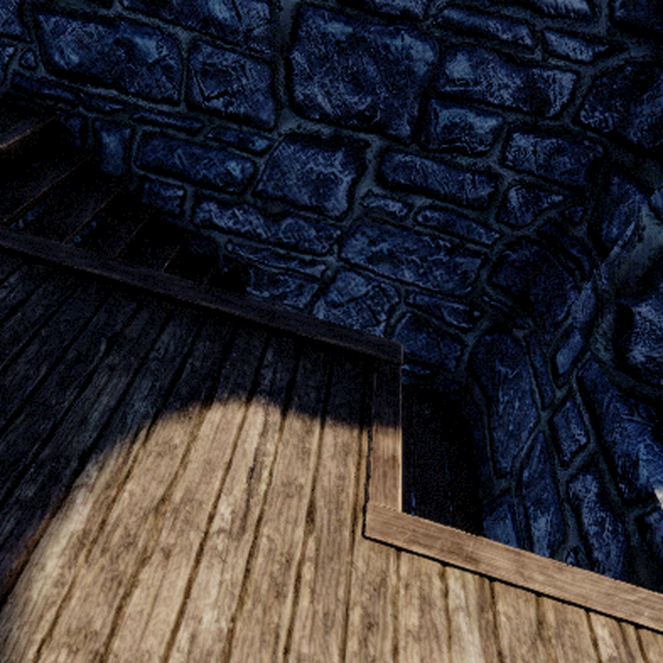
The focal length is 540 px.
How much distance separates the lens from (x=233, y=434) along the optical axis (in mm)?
2512

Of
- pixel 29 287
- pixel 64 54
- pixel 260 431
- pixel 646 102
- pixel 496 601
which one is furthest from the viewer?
pixel 64 54

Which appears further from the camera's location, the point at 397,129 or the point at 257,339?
the point at 397,129

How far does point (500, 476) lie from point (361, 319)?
5.84 feet

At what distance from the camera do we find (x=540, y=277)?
15.5 feet

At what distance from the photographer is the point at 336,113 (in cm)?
417

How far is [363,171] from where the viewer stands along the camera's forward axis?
446cm

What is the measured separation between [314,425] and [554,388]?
231cm

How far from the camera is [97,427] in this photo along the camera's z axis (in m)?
2.32

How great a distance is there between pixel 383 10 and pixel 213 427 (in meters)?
3.11

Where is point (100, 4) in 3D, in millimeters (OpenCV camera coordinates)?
(-1816, -2576, 3764)

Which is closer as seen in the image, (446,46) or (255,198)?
(446,46)

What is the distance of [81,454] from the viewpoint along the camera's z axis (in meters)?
2.21

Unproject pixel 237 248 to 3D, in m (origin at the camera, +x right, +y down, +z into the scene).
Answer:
(-0.92, -0.81, 5.07)

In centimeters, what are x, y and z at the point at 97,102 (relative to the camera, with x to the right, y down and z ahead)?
(-204, -199, 427)

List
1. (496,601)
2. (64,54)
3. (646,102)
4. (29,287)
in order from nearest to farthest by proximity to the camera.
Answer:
1. (496,601)
2. (29,287)
3. (646,102)
4. (64,54)

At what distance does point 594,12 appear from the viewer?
3611 millimetres

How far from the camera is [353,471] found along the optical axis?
101 inches

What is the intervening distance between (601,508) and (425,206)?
2461 mm

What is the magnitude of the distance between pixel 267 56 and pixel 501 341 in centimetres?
323

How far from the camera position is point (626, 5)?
11.7 ft

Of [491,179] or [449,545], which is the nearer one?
[449,545]

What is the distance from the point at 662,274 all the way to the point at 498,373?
7.54 ft
